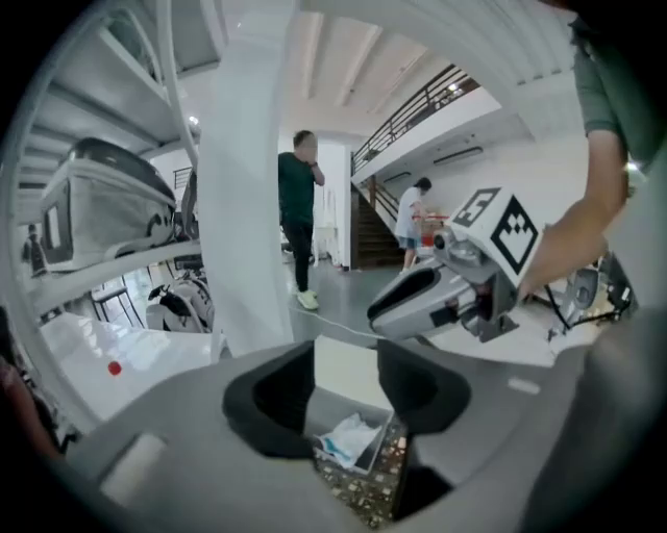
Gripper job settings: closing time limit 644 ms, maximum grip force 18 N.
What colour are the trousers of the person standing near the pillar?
The trousers are black.
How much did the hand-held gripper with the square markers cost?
Can't tell from the photo.
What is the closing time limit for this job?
644 ms
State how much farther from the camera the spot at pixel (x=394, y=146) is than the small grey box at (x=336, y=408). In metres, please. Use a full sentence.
The depth gap between the small grey box at (x=336, y=408) and the farther spot at pixel (x=394, y=146) is 2.72 metres.
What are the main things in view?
People, a pillar, a staircase, a shelf, a hand-held gripper, an open box
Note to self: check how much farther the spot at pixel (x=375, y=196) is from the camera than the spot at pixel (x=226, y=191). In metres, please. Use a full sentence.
The camera's distance to the spot at pixel (x=375, y=196) is greater than its distance to the spot at pixel (x=226, y=191) by 4.06 metres.
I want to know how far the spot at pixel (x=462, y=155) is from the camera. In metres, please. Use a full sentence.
The spot at pixel (x=462, y=155) lies at roughly 2.46 metres from the camera.
